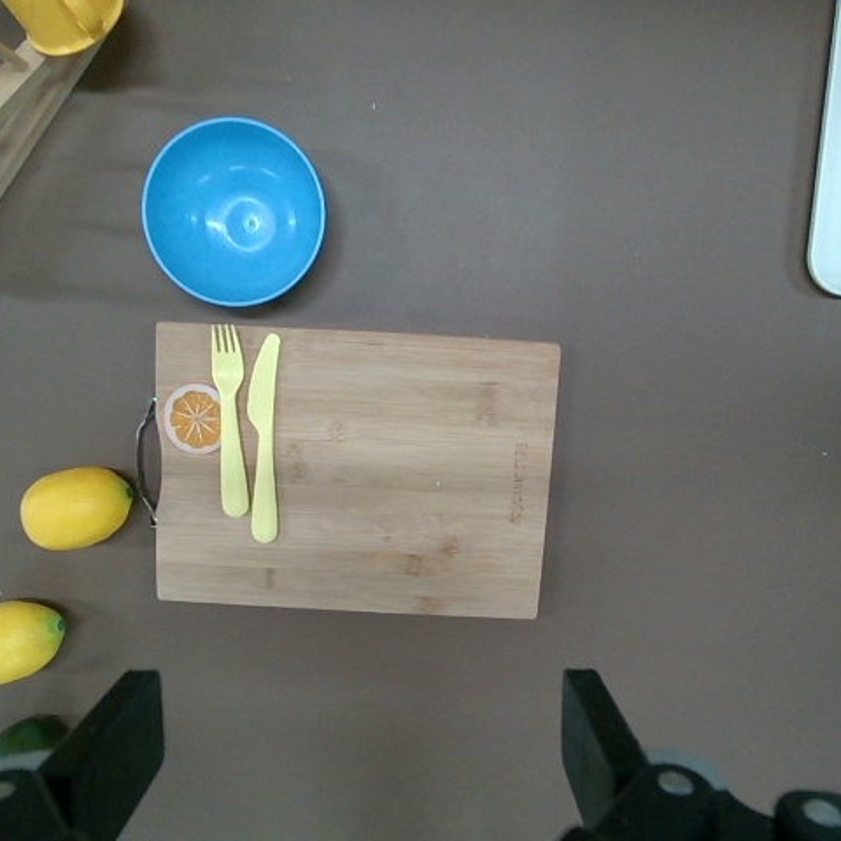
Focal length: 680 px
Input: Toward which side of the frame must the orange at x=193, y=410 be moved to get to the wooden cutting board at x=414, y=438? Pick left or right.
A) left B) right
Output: B)
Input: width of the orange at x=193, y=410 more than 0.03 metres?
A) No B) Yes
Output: B)
